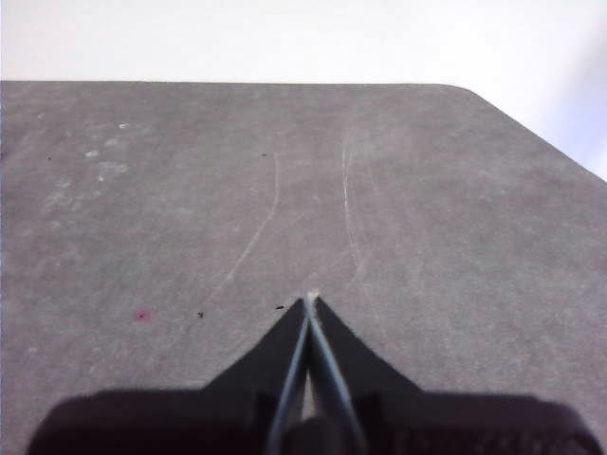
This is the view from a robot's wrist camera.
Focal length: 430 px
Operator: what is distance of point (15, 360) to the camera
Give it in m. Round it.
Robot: 0.25 m.
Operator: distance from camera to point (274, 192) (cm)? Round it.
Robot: 43 cm.
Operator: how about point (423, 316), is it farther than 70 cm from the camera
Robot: Nope.
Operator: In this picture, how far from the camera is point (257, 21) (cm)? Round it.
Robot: 66 cm.
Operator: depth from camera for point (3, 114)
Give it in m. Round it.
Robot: 0.55 m.
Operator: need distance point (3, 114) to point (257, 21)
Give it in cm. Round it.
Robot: 37 cm.
